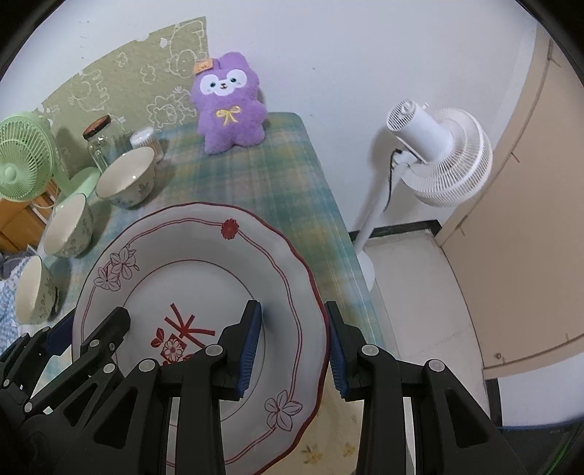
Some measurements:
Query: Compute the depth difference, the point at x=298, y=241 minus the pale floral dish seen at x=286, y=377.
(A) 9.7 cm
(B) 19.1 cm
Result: B
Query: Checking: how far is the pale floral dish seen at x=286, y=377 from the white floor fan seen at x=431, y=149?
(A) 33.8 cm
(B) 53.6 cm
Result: B
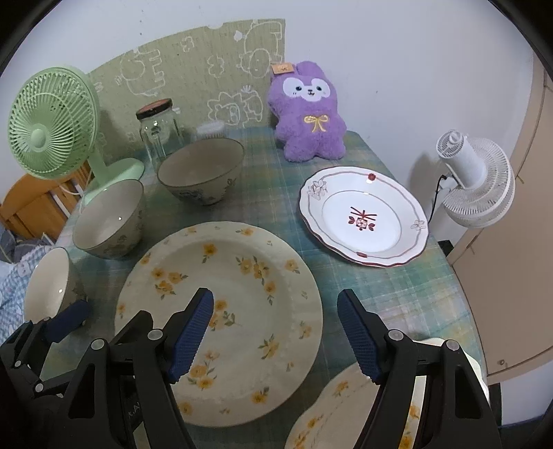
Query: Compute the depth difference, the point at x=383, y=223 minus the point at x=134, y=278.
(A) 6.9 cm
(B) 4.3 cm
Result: A
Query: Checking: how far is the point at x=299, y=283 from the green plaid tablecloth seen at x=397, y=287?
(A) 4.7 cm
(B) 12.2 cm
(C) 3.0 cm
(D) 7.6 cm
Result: B
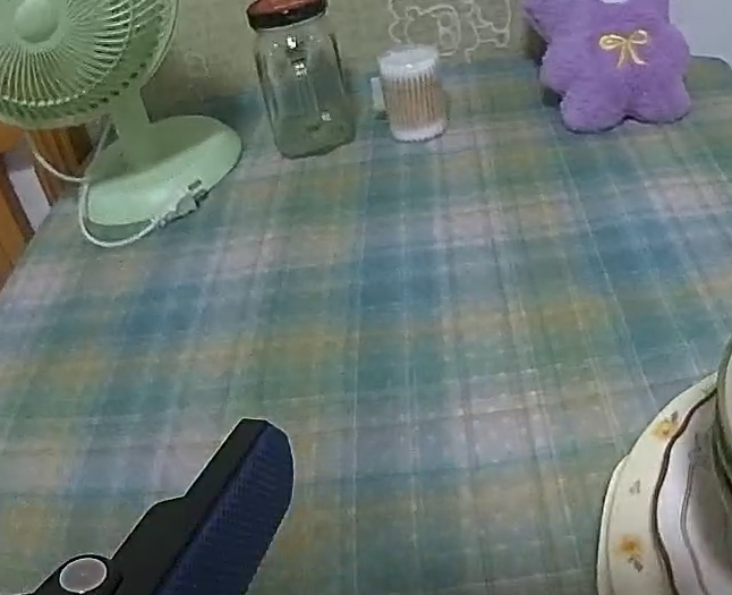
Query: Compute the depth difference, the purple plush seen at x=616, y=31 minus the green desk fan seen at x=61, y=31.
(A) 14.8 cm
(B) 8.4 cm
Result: B
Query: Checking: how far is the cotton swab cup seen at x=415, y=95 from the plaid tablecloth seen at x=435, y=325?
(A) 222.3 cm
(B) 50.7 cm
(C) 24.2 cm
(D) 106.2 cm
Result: C
